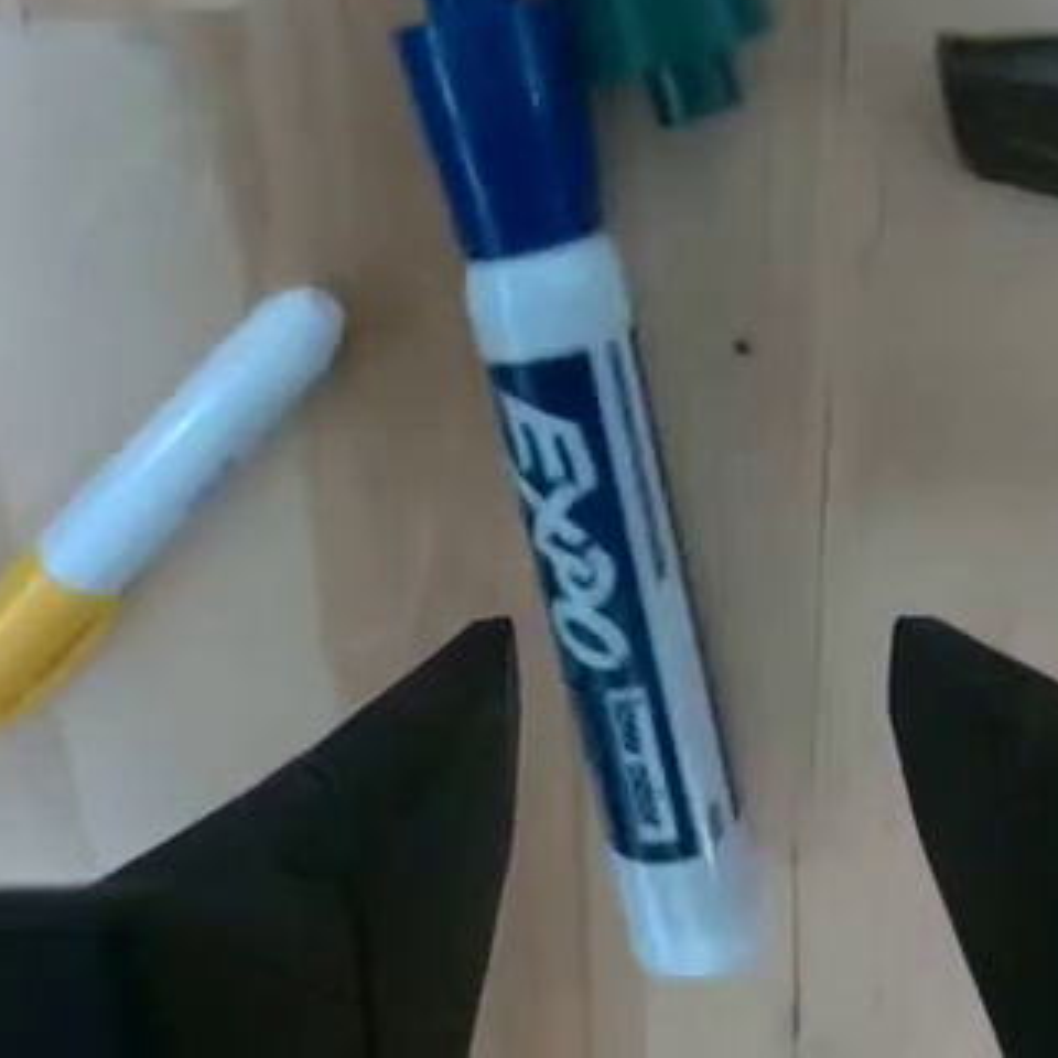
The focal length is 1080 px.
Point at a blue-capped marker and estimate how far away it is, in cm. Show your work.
Pixel: (583, 530)
Edge pixels: (514, 483), (655, 449)
Span in the image = √((655 − 514)² + (483 − 449)²) = 145 px
True span ≈ 1.5 cm
Depth = focal length × true span ÷ span in the image = 1080 × 1.5 ÷ 145 = 11.2 cm
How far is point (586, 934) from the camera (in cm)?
15.7
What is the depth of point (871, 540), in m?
0.13
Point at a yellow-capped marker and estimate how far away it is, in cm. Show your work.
Pixel: (137, 514)
Edge pixels: (90, 479), (166, 548)
Span in the image = √((166 − 90)² + (548 − 479)²) = 103 px
True span ≈ 1.3 cm
Depth = focal length × true span ÷ span in the image = 1080 × 1.3 ÷ 103 = 13.6 cm
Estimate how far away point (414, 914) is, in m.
0.07
